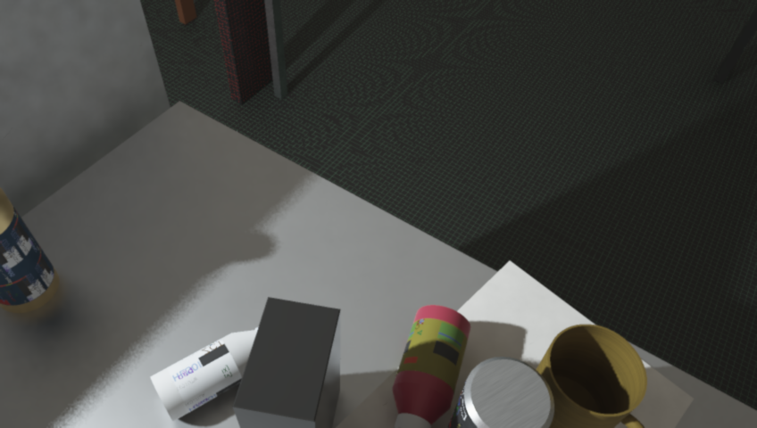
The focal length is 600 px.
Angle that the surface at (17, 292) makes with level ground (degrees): 90
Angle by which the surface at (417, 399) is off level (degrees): 32
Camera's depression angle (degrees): 51
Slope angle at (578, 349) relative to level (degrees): 89
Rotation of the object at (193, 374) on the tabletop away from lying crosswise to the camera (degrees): 35
